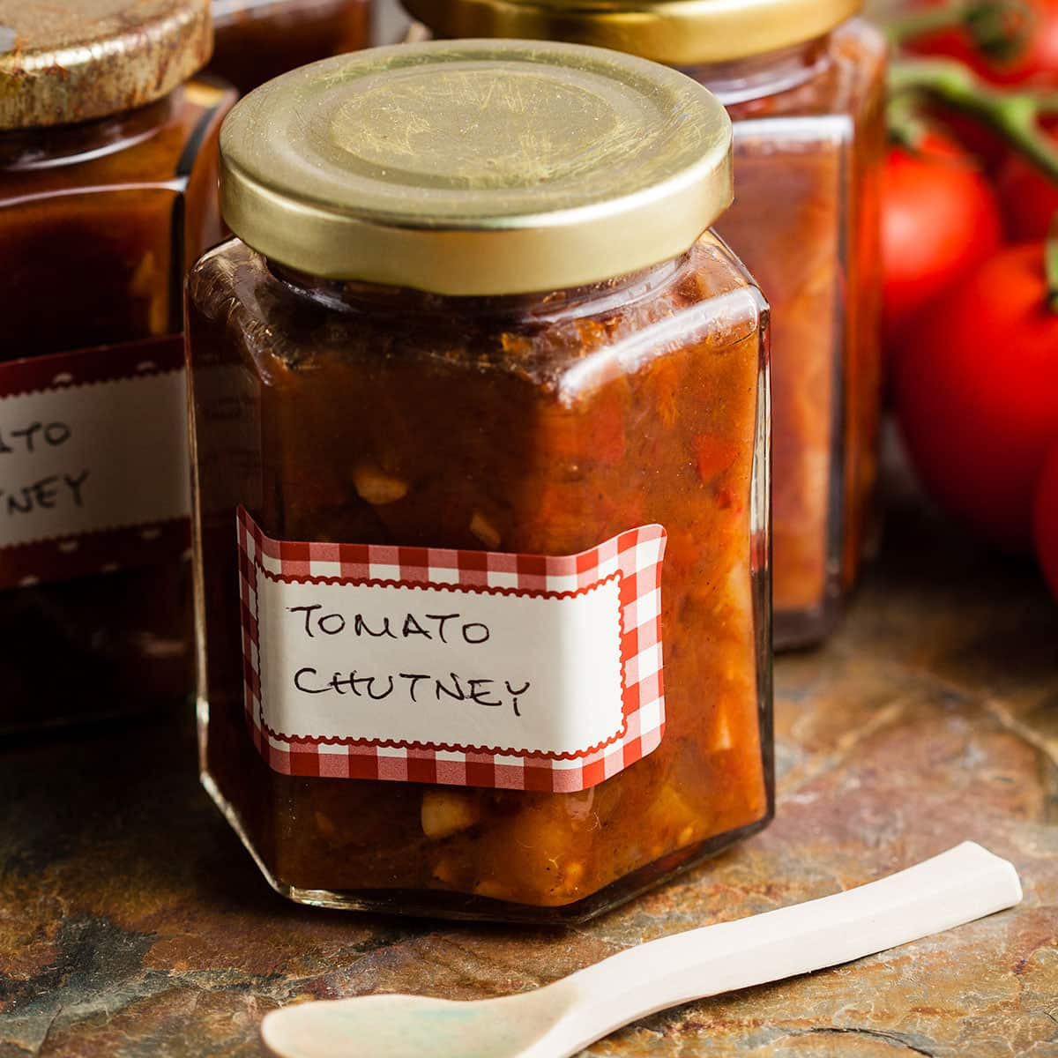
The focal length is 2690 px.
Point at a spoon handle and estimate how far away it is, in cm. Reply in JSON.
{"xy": [792, 940], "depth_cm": 33.8}
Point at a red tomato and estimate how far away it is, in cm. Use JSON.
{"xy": [932, 223], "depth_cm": 46.7}
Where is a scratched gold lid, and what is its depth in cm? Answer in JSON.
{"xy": [474, 167], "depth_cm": 31.7}
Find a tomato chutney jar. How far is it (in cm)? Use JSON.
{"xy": [480, 486], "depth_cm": 31.9}
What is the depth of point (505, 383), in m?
0.313
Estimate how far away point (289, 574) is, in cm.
32.7
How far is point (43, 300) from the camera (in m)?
0.352
